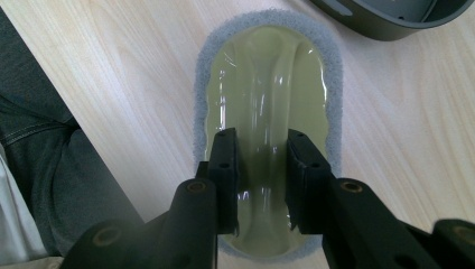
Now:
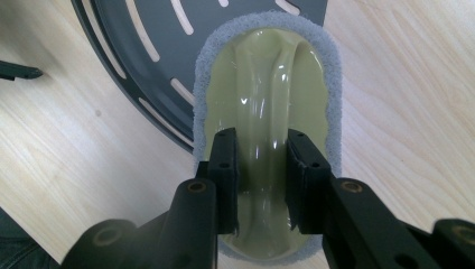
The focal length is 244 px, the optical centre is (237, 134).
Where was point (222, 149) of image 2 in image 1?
on the gripper
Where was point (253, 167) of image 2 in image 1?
moved
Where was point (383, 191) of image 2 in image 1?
out of view
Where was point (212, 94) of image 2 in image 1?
moved
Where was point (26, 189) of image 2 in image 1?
[51, 15]
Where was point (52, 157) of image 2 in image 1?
out of view
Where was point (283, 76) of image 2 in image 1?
moved
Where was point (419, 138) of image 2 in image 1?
out of view
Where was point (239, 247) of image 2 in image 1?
on the gripper
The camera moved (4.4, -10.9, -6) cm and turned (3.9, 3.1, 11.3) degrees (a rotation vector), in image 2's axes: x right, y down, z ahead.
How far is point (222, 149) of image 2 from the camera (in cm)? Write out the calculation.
Match in image 1: it moves with the camera, so can't triangulate
Estimated depth ≈ 8.5 cm
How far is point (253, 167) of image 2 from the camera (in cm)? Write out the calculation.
Match in image 1: it moved, so can't triangulate
Estimated depth ≈ 9.3 cm
